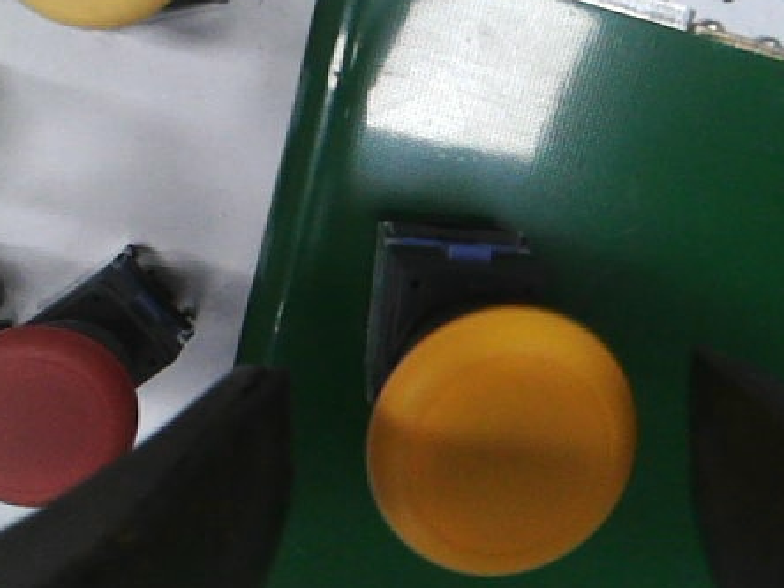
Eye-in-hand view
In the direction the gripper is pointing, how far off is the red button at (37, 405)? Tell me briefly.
2 inches more.
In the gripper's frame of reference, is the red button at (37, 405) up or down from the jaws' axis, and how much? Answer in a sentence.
Go 1 inch down.
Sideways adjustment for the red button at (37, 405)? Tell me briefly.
Best guess: 4 inches left.
